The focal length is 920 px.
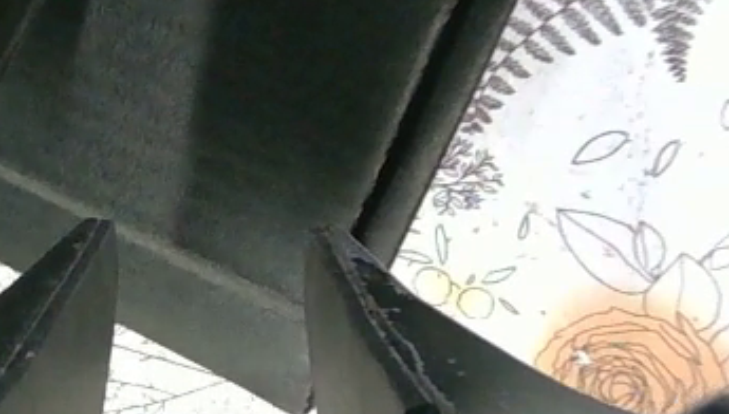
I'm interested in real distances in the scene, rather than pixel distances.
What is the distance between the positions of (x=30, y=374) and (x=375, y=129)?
115mm

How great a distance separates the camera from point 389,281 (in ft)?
0.379

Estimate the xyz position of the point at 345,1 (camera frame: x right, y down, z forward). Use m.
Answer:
(-0.004, -0.041, 0.182)

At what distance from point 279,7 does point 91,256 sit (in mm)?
82

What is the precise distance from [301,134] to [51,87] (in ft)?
0.189

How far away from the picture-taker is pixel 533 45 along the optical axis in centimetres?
20.7

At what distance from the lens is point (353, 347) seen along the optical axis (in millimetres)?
101

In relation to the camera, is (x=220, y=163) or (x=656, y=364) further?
(x=656, y=364)

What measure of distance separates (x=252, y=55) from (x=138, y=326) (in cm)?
6.9

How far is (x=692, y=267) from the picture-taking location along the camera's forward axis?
0.215 m

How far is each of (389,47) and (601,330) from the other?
0.281 feet

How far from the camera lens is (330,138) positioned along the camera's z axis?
190 millimetres

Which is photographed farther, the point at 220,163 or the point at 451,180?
the point at 451,180

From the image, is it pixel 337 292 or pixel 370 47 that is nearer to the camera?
pixel 337 292

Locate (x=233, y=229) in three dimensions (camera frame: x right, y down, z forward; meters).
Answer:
(-0.029, 0.005, 0.198)

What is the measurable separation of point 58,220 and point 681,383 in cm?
14.6

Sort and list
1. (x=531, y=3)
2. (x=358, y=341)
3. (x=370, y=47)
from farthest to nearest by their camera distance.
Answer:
(x=531, y=3) → (x=370, y=47) → (x=358, y=341)

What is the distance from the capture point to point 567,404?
81 millimetres

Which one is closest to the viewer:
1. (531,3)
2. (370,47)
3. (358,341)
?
(358,341)

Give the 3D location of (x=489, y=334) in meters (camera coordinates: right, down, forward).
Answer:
(0.028, 0.030, 0.227)

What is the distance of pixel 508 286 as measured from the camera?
0.730 feet

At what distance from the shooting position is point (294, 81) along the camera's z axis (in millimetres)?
187

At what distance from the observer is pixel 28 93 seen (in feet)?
0.645
